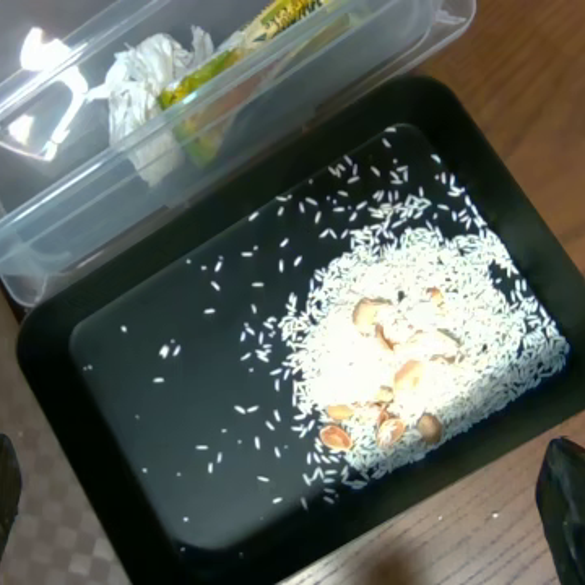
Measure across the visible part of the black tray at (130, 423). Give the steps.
Physical size: about 28.2 cm
Edges: (84, 487), (537, 215)
Size in pixels = sqrt((537 - 84)^2 + (487 - 215)^2) = 528 px
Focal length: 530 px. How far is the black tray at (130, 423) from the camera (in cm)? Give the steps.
Depth = focal length * physical size / size in pixels = 530 * 28.2 / 528 = 28.3 cm
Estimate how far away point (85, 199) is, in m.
0.251
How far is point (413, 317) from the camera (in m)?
0.295
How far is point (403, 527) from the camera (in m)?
0.288
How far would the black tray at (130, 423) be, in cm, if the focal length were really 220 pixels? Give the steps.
Depth = focal length * physical size / size in pixels = 220 * 28.2 / 528 = 11.8 cm
